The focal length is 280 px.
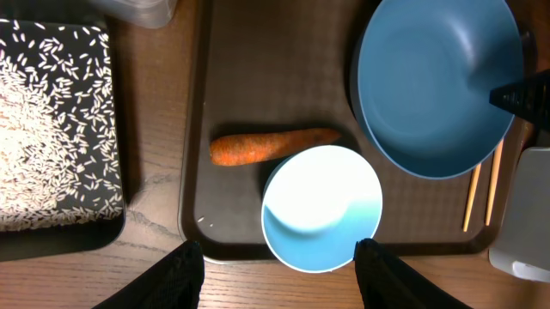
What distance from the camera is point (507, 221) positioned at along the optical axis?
1.222ft

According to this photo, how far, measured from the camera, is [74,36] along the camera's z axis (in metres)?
0.224

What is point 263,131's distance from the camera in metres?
0.277

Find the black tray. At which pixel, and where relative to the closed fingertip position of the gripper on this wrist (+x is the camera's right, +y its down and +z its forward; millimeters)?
[51, 129], offset (-186, -55, 132)

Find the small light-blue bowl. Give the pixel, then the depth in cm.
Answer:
[322, 206], 30.6 cm

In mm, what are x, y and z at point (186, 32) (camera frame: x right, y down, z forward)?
(-82, -111, 249)

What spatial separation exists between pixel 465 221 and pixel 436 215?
0.048 metres

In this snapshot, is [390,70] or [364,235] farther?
[390,70]

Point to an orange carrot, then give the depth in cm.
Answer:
[271, 147], 25.7 cm

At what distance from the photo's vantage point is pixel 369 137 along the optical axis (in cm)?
26.6

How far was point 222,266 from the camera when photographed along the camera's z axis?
0.940ft

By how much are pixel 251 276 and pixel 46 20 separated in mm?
293

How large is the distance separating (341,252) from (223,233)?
120mm

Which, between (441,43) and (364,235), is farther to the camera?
(441,43)

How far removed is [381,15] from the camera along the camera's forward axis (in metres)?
0.268

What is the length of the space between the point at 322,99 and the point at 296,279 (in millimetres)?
200

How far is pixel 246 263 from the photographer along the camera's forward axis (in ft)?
0.935

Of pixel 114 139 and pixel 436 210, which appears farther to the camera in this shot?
pixel 436 210

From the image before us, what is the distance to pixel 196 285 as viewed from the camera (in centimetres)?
8.9

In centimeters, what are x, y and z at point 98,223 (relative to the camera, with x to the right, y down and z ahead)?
(-15.9, 6.1, 24.5)
